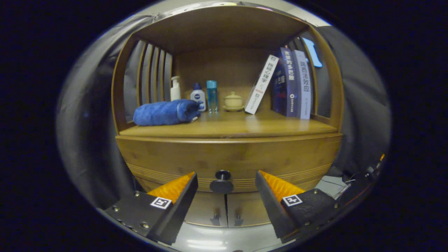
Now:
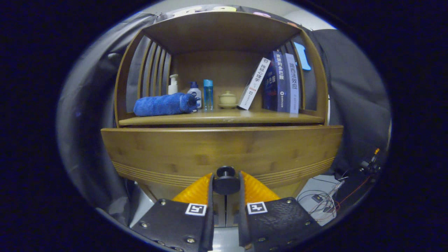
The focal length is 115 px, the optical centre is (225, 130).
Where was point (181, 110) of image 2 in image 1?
[179, 120]
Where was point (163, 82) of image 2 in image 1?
[165, 84]
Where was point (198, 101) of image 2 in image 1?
[202, 104]
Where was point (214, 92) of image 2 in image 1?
[219, 93]
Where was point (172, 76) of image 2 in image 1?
[173, 78]
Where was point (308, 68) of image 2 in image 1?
[320, 64]
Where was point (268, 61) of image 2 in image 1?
[276, 59]
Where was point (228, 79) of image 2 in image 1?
[233, 79]
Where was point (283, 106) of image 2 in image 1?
[293, 111]
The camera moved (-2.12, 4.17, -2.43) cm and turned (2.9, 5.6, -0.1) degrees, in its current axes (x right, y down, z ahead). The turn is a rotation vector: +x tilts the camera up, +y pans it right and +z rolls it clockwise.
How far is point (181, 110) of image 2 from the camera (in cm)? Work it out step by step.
Same point in image 1: (179, 120)
Lens distortion: too large to triangulate
Depth by eye ≈ 26.4 cm
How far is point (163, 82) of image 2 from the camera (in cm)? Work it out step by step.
Same point in image 1: (165, 84)
Lens distortion: too large to triangulate
Depth by eye ≈ 42.1 cm
